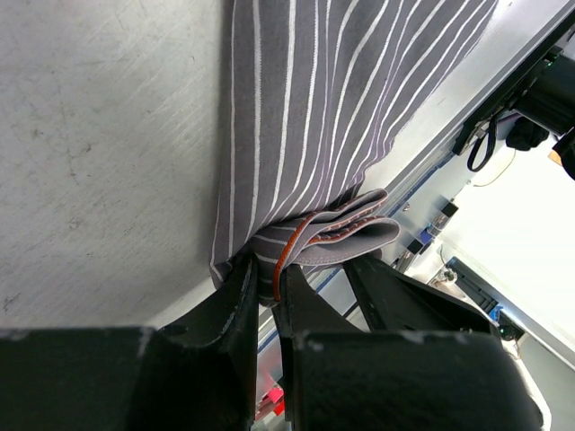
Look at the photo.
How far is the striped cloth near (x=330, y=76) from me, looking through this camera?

The distance between the lens and the striped cloth is 9.9 cm.

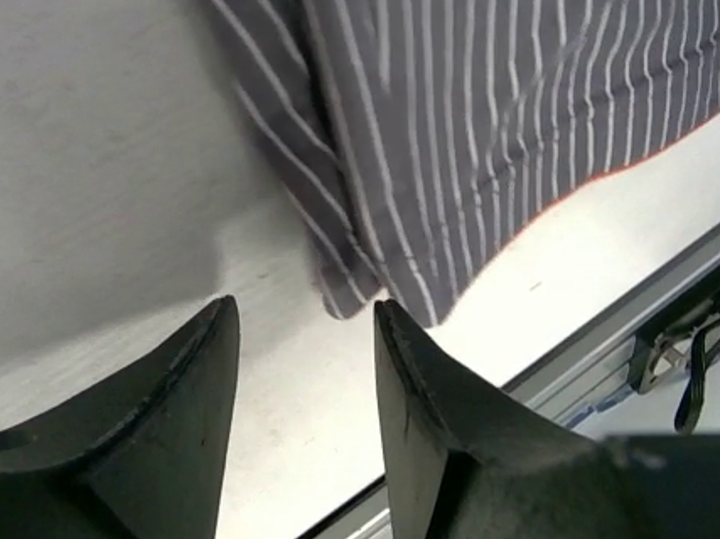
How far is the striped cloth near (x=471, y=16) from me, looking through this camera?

The distance between the lens and the striped cloth is 14.9 cm.

